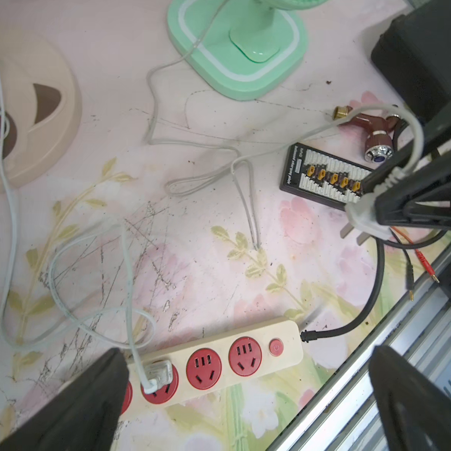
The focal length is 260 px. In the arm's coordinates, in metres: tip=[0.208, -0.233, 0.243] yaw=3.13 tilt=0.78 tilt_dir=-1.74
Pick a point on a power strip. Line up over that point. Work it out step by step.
Power strip: pixel (222, 368)
Spot straight below the gripper: (220, 320)
Offset right in the picture ≈ 0.002 m
Offset up in the picture ≈ -0.043 m
Picture right, in the arm's axes = (cos(yaw), sin(yaw)) = (cos(3.13), sin(3.13)) = (-1.000, 0.012)
Picture up, in the arm's axes = (-sin(yaw), cos(yaw)) = (-0.012, -1.000)
Move = offset right · picture right + offset up · picture up = 0.002 · (-1.000, 0.012) + (-0.043) · (-0.012, -1.000) = (-0.001, 0.043) m
New position = tip + move = (0.208, -0.233) + (-0.001, 0.043) = (0.207, -0.190) m
Distance to move = √((-0.001)² + 0.043²) = 0.043 m
Lined up before the move (within 0.02 m)? 0.043 ≥ 0.02, so no
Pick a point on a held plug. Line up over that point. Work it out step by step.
Held plug: pixel (361, 217)
Spot straight below the gripper: (220, 320)
Offset right in the picture ≈ 0.068 m
Offset up in the picture ≈ 0.063 m
Picture right, in the arm's axes = (cos(yaw), sin(yaw)) = (cos(3.13), sin(3.13)) = (-1.000, 0.012)
Picture up, in the arm's axes = (-sin(yaw), cos(yaw)) = (-0.012, -1.000)
Move = offset right · picture right + offset up · picture up = 0.068 · (-1.000, 0.012) + 0.063 · (-0.012, -1.000) = (-0.069, -0.062) m
New position = tip + move = (0.208, -0.233) + (-0.069, -0.062) = (0.139, -0.295) m
Distance to move = √((-0.069)² + (-0.062)²) = 0.093 m
Lined up before the move (within 0.02 m)? 0.093 ≥ 0.02, so no
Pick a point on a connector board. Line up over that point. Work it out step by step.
Connector board: pixel (323, 175)
Spot straight below the gripper: (220, 320)
Offset right in the picture ≈ 0.138 m
Offset up in the picture ≈ 0.180 m
Picture right, in the arm's axes = (cos(yaw), sin(yaw)) = (cos(3.13), sin(3.13)) = (-1.000, 0.012)
Picture up, in the arm's axes = (-sin(yaw), cos(yaw)) = (-0.012, -1.000)
Move = offset right · picture right + offset up · picture up = 0.138 · (-1.000, 0.012) + 0.180 · (-0.012, -1.000) = (-0.140, -0.178) m
New position = tip + move = (0.208, -0.233) + (-0.140, -0.178) = (0.068, -0.411) m
Distance to move = √((-0.140)² + (-0.178)²) = 0.226 m
Lined up before the move (within 0.02 m)? 0.226 ≥ 0.02, so no
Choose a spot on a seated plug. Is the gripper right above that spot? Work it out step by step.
Seated plug: pixel (157, 373)
Spot straight below the gripper: (220, 320)
Offset right in the picture ≈ -0.060 m
Offset up in the picture ≈ -0.042 m
Picture right, in the arm's axes = (cos(yaw), sin(yaw)) = (cos(3.13), sin(3.13)) = (-1.000, 0.012)
Picture up, in the arm's axes = (-sin(yaw), cos(yaw)) = (-0.012, -1.000)
Move = offset right · picture right + offset up · picture up = -0.060 · (-1.000, 0.012) + (-0.042) · (-0.012, -1.000) = (0.061, 0.041) m
New position = tip + move = (0.208, -0.233) + (0.061, 0.041) = (0.269, -0.192) m
Distance to move = √(0.061² + 0.041²) = 0.073 m
Lined up (within 0.02 m)? 0.073 ≥ 0.02, so no
